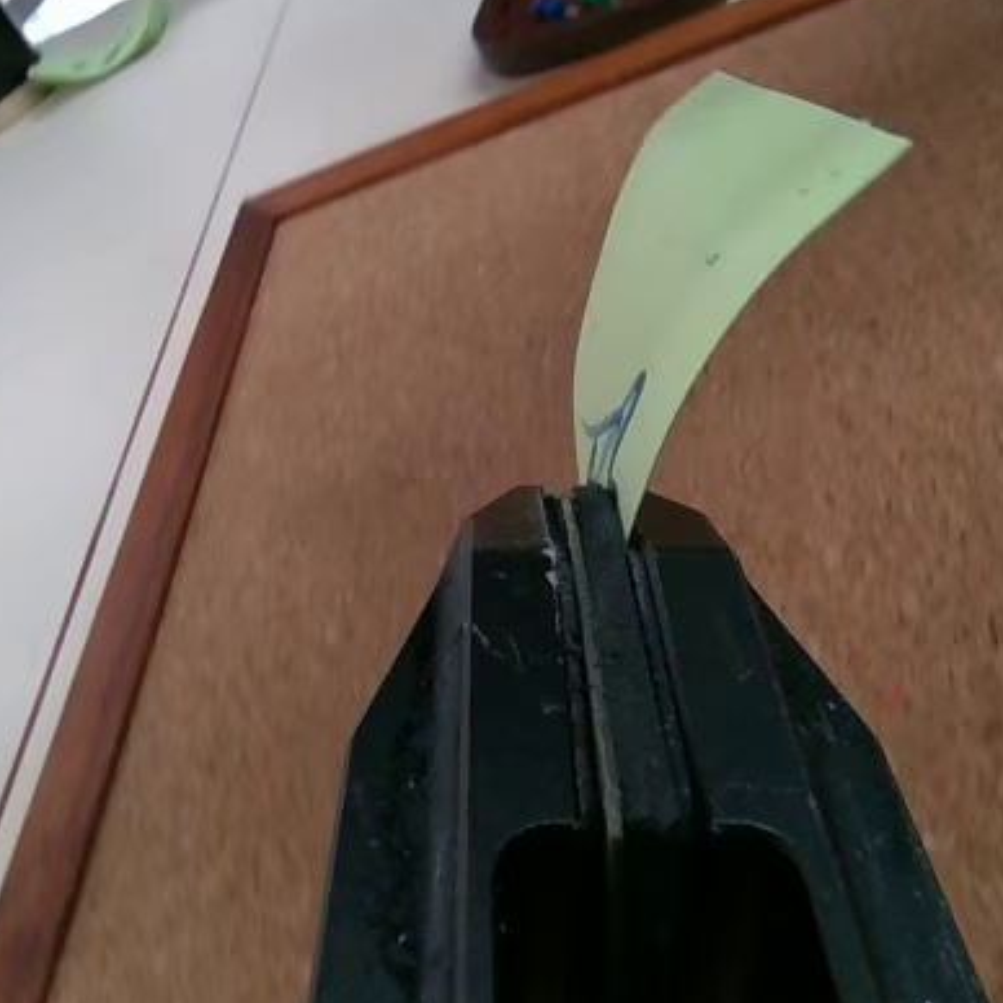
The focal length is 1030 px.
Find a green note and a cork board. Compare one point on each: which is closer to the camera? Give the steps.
Green note: pixel (709, 267), depth ~ 9.1 cm
Cork board: pixel (996, 595), depth ~ 14.4 cm
Depths: 9.1 < 14.4
Answer: green note
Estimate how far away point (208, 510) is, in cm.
24.2
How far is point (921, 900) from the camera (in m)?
0.06
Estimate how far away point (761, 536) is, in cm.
16.8
